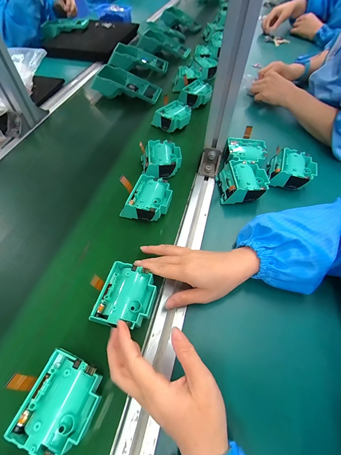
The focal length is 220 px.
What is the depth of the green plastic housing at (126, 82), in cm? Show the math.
Endpoints: (94, 76), (158, 97)
Actual size ≈ 19.0 cm
Apparent size = √((158 - 94)² + (97 - 76)²) = 67 px
Distance from the camera = focal length · actual size / apparent size = 220 · 19.0 / 67 = 62.4 cm
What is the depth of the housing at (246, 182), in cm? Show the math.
Endpoints: (217, 182), (269, 182)
Actual size ≈ 9.5 cm
Apparent size = 269 - 217 = 52 px
Distance from the camera = focal length · actual size / apparent size = 220 · 9.5 / 52 = 40.2 cm
